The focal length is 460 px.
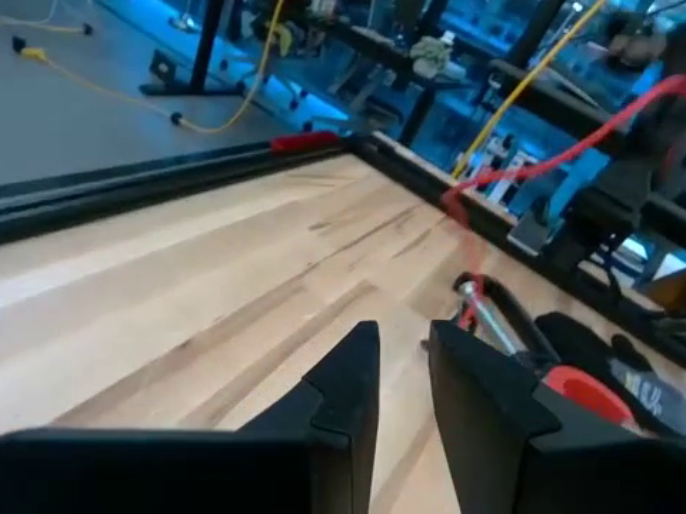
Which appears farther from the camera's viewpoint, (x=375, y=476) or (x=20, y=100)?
(x=20, y=100)

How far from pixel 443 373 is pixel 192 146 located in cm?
242.5

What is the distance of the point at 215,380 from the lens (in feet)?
1.013

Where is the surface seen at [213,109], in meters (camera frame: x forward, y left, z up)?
(2.812, 0.782, 0.895)

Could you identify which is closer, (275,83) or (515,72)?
(515,72)

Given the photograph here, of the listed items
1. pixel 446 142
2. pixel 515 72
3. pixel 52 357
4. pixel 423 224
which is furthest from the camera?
pixel 446 142

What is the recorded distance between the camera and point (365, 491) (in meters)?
0.075

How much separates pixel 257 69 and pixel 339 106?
2.071 feet

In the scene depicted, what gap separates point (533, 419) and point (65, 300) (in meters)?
0.329

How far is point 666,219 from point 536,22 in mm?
508

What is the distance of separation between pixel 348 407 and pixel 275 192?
0.498 meters

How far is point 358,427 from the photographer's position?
0.061 m

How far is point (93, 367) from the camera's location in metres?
0.281

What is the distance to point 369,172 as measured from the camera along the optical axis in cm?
71.7

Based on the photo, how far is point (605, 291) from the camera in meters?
0.654

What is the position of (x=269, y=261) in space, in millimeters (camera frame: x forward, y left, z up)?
(434, 69, -5)

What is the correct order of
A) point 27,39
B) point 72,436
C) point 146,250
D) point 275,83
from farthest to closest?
1. point 275,83
2. point 27,39
3. point 146,250
4. point 72,436

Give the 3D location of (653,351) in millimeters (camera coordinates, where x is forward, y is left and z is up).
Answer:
(612, -420, -129)

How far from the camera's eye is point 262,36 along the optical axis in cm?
320.9

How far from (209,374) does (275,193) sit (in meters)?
0.281

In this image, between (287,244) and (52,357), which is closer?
(52,357)

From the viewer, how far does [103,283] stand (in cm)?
33.5

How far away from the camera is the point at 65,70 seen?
2.433 metres
